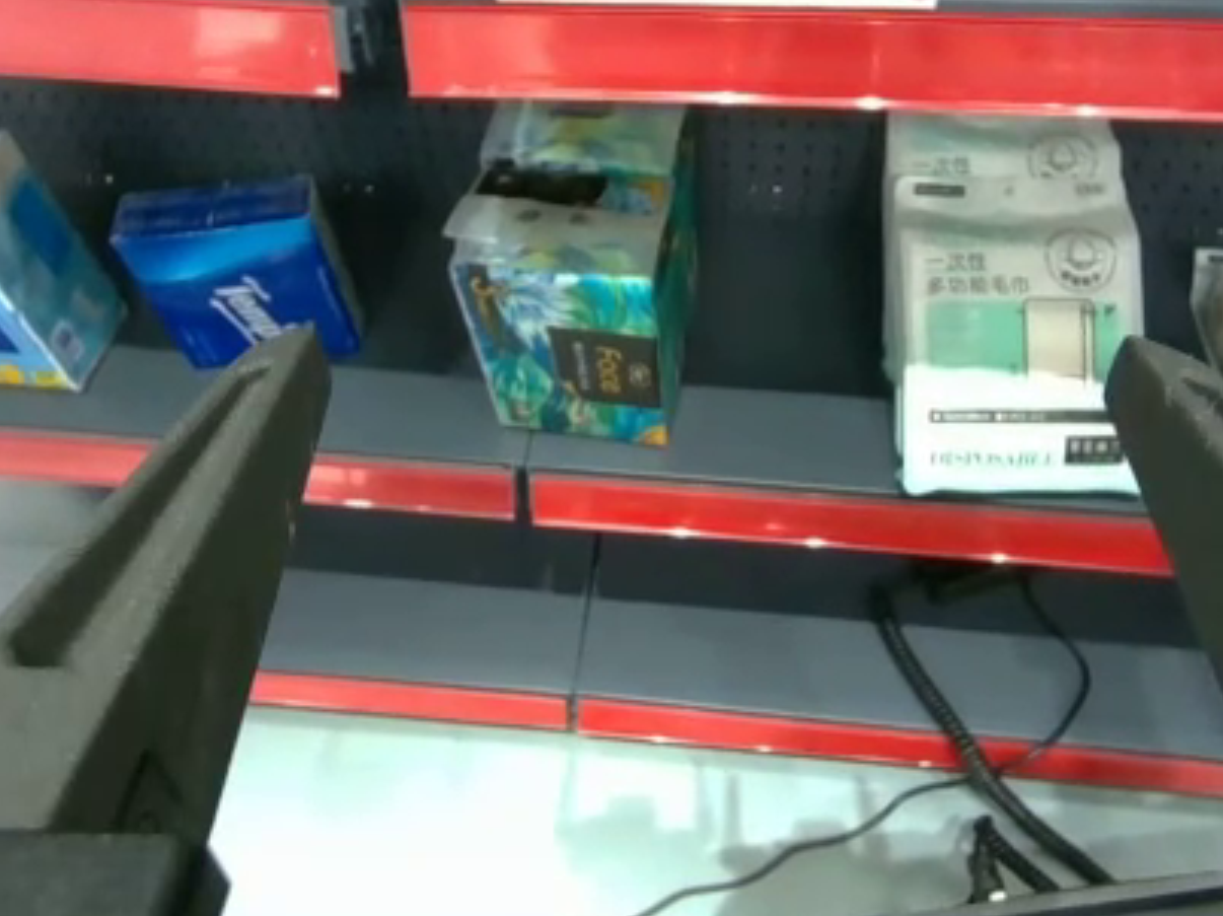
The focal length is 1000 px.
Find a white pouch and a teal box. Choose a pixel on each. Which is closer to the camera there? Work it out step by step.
White pouch: at (1011, 305), depth ~ 72.4 cm
Teal box: at (576, 260), depth ~ 62.3 cm
Compare the depths: 62.3 < 72.4
Closer: teal box
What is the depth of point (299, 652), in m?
1.095
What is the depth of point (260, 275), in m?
0.749
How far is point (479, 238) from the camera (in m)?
0.621
